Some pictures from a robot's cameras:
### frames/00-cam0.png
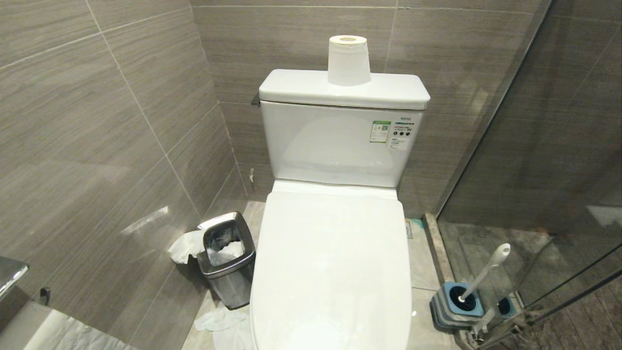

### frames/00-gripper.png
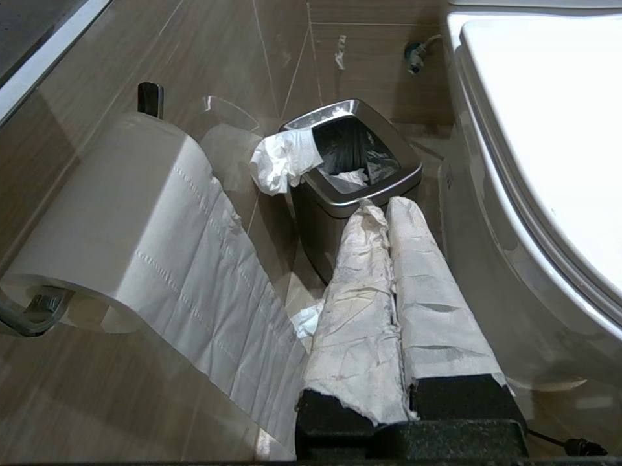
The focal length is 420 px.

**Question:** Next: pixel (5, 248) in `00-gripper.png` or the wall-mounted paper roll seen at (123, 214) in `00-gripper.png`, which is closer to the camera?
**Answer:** The wall-mounted paper roll seen at (123, 214) in `00-gripper.png`, by the look of it.

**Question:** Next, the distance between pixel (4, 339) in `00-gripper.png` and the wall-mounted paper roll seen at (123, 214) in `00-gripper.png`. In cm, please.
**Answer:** I'd say 10.6 centimeters.

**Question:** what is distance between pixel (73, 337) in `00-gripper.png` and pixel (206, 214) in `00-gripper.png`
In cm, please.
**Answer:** About 12.8 centimeters apart.

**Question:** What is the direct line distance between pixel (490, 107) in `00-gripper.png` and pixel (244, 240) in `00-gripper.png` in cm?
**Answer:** Around 33.7 centimeters.

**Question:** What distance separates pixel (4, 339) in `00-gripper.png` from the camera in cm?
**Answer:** I'd say 23.8 centimeters.

